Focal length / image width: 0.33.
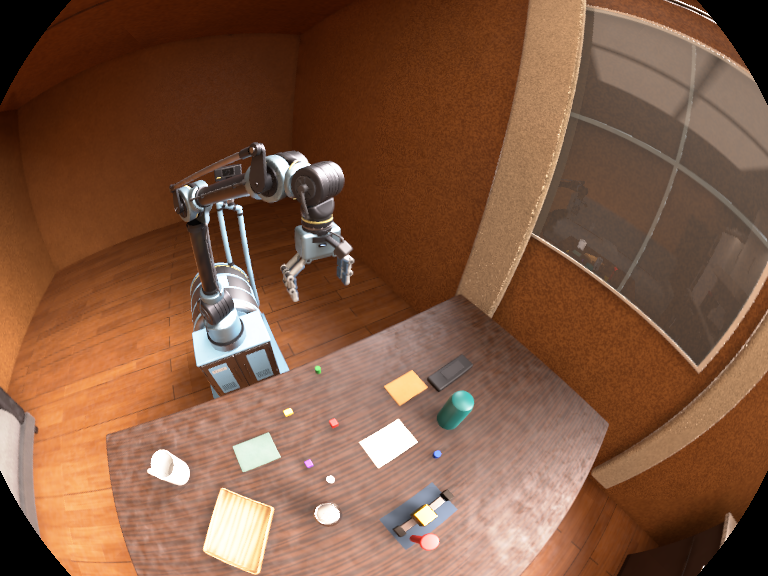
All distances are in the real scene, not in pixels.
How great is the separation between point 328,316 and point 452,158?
1.563 metres

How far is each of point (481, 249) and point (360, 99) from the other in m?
1.889

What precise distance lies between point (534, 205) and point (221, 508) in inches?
65.21

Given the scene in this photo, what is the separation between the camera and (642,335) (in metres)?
0.795

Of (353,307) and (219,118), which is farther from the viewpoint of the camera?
(219,118)

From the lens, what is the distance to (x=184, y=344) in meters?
1.616

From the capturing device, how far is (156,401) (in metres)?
1.182

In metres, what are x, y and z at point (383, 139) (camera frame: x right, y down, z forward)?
(-0.004, -1.281, 1.958)

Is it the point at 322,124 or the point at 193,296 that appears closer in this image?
the point at 193,296

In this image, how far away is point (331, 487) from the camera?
0.545 m

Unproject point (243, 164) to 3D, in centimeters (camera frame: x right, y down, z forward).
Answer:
(-231.0, -203.1, 343.8)

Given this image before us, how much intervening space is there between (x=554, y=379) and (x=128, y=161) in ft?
17.197

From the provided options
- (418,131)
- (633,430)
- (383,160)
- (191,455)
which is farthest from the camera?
(383,160)

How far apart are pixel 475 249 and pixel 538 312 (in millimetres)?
538

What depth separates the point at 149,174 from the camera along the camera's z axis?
2.465m

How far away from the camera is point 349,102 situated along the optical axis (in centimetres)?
215.3

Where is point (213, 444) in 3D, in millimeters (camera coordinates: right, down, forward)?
(-520, 477, 557)

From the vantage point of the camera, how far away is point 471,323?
44.92 inches

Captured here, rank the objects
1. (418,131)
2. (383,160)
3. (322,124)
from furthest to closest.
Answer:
(322,124), (383,160), (418,131)

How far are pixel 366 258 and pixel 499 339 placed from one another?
6.288 ft

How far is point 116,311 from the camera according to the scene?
1.639 metres

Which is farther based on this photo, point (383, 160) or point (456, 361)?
point (383, 160)

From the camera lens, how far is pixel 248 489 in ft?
1.588
